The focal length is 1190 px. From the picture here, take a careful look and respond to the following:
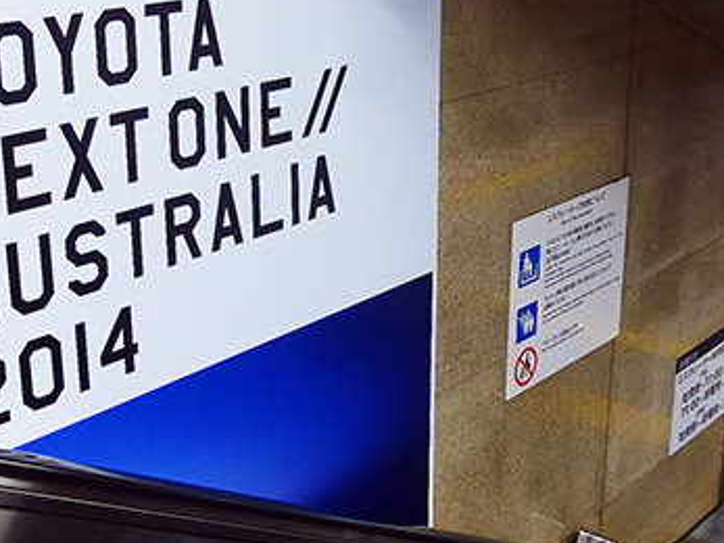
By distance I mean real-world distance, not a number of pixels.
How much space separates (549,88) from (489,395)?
3.68 ft

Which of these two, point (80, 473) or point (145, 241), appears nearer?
point (80, 473)

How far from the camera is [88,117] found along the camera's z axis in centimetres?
271

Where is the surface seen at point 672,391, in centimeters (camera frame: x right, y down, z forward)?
(150, 58, 576)

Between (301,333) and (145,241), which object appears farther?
(301,333)

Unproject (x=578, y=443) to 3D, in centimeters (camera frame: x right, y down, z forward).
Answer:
(91, 72, 500)

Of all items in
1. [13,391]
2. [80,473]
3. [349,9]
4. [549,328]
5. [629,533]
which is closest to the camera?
[80,473]

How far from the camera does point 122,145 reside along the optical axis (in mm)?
2803

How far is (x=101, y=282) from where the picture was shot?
2.83m

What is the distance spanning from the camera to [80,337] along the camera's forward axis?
282cm

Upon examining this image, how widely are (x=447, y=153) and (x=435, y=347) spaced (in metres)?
0.66

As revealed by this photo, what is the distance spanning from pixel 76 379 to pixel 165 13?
897 mm

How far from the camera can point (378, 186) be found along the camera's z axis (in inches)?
141

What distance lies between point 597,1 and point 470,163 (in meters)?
0.92

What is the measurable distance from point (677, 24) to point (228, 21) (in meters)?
2.58

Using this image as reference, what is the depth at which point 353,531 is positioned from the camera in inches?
101

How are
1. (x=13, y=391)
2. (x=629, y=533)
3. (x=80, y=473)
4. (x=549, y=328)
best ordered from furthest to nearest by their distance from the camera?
(x=629, y=533) → (x=549, y=328) → (x=13, y=391) → (x=80, y=473)

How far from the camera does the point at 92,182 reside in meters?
2.76

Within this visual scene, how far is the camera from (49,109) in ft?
8.64

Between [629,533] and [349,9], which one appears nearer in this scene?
[349,9]

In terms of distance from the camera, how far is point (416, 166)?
12.2 feet

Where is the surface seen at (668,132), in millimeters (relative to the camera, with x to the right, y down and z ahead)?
(1315, -595, 5113)

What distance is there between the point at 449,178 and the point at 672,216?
183 centimetres
